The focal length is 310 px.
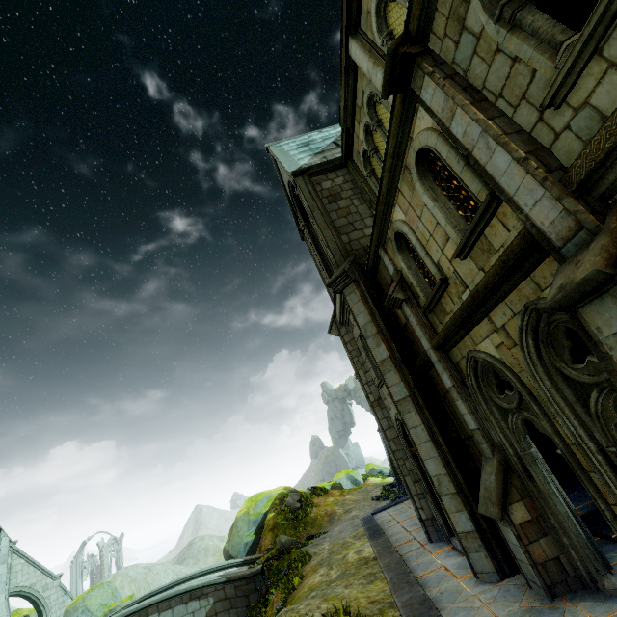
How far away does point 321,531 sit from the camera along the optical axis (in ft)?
64.2

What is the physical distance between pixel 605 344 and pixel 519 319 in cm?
175

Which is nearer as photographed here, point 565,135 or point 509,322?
point 565,135

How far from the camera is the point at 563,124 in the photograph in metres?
3.25

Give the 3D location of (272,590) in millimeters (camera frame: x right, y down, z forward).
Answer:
(-1692, 13197, 14438)

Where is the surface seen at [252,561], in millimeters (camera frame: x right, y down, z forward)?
(-3485, 15637, 19062)

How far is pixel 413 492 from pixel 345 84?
46.7ft

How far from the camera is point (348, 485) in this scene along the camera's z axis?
32.0 m

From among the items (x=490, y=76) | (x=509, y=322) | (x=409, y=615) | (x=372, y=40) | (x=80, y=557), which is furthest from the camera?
(x=80, y=557)

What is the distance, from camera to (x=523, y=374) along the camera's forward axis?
5137mm

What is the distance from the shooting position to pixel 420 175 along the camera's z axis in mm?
6070

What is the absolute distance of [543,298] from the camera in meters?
4.18

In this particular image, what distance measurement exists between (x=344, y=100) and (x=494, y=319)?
31.1 ft

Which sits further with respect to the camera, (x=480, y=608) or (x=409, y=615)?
(x=409, y=615)

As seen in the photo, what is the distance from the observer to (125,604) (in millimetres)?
18797

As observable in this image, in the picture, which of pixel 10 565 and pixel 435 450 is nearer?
pixel 435 450

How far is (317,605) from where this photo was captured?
8.50 meters

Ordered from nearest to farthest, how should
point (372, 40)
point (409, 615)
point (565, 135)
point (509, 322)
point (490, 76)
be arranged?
point (565, 135), point (490, 76), point (509, 322), point (409, 615), point (372, 40)

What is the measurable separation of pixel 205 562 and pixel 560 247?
71.8m

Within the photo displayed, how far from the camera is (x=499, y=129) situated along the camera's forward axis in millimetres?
3707

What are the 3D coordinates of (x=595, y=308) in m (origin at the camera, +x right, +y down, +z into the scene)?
(2.77, 0.00, 2.97)

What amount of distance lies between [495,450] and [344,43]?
1179cm

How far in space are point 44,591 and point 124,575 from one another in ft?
104
